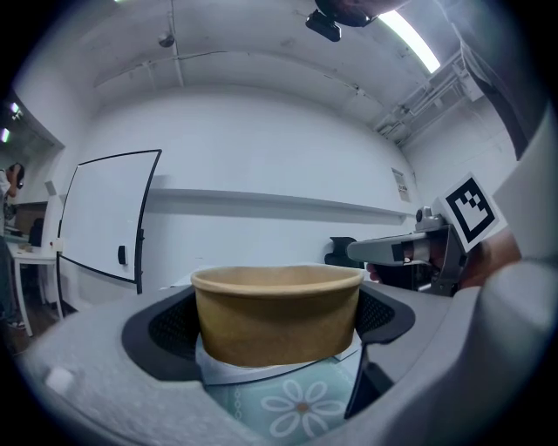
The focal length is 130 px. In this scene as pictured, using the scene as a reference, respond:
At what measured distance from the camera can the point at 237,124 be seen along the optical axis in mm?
1091

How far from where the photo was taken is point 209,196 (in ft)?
3.287

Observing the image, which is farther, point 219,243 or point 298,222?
point 298,222

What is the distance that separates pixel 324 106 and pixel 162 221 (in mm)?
2515

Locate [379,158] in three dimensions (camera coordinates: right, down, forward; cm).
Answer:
(157.0, -96.9, 163.1)

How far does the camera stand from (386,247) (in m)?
0.121

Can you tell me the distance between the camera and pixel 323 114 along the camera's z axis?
58.79 inches

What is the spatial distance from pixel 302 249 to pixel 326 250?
259 millimetres

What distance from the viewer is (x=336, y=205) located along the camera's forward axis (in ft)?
4.140

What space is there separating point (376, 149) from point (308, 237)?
190.4cm

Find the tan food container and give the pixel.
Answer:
(278, 308)

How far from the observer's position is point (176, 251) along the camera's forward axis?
87.8 cm

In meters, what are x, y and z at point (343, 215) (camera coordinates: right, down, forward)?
(0.714, -0.063, 1.344)

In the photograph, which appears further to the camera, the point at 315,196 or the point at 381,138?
the point at 381,138

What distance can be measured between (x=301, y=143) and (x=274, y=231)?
0.940m

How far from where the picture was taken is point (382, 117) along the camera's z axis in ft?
5.155

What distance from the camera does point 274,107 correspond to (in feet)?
4.177

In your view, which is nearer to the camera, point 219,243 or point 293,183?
point 219,243
